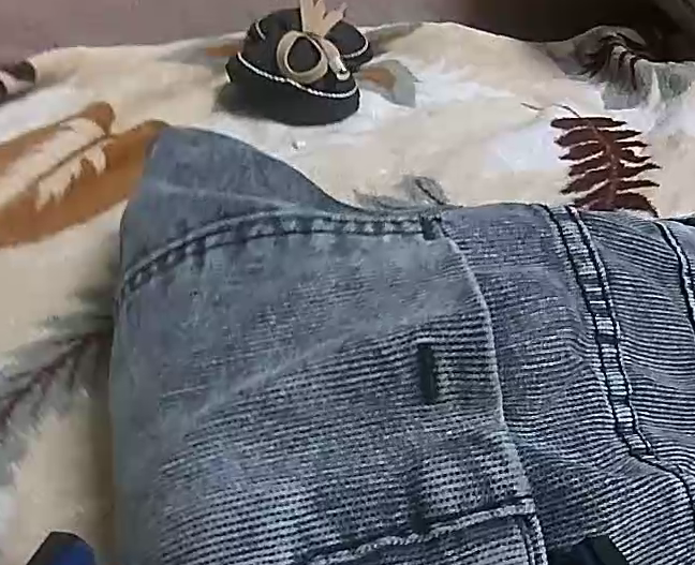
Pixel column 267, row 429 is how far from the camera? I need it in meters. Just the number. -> 0.116
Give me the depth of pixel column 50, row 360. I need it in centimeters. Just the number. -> 19.8
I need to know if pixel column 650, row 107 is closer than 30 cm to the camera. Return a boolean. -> False
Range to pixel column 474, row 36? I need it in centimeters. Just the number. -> 43.1
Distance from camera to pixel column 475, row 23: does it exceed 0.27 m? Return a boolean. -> True
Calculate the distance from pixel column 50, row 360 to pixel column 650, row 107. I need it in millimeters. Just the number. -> 377
